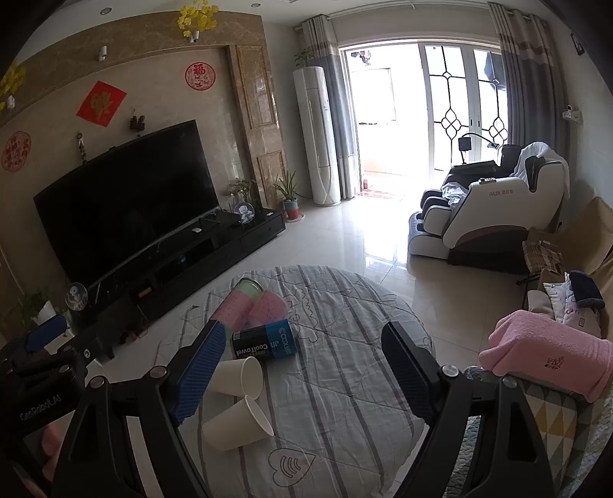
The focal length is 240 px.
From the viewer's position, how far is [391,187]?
311.1 centimetres

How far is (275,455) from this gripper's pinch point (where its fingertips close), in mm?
282

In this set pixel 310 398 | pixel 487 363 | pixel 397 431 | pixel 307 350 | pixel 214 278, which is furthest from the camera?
pixel 214 278

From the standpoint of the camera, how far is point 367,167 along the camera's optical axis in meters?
3.297

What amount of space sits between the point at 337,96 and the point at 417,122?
1109 millimetres

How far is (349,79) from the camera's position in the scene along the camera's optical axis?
230.2cm

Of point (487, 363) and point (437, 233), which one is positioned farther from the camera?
point (437, 233)

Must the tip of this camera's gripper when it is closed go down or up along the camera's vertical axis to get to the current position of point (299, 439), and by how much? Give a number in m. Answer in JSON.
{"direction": "down", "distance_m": 0.227}

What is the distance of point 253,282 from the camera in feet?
1.721

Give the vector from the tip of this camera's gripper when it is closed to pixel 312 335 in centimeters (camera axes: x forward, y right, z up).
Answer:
(32.0, 2.0, -10.7)

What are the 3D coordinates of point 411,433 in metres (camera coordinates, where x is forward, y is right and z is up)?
(0.260, 0.166, -0.258)

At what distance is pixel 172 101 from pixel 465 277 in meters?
2.790

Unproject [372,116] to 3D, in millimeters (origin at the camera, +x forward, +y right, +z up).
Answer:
(2829, 1021, 2105)

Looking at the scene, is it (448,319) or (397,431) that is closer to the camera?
(397,431)

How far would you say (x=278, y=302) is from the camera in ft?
1.562

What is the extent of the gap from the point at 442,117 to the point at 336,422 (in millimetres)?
2886

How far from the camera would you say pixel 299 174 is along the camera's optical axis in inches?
113.34

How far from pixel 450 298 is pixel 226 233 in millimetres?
1885

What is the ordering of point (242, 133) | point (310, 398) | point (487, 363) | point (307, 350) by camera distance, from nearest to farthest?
point (310, 398) → point (307, 350) → point (487, 363) → point (242, 133)

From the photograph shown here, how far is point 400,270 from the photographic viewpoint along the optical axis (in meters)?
1.682

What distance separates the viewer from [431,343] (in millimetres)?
405

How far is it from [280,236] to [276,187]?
2.046 feet

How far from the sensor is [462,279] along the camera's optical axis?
1.465 meters

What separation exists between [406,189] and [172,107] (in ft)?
9.695

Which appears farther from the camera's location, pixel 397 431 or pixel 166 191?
pixel 166 191

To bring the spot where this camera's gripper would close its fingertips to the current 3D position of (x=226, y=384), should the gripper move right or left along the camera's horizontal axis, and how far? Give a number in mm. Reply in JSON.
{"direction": "left", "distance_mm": 119}

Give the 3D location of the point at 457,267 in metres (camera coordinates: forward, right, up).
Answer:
(1.584, 1.228, -0.039)
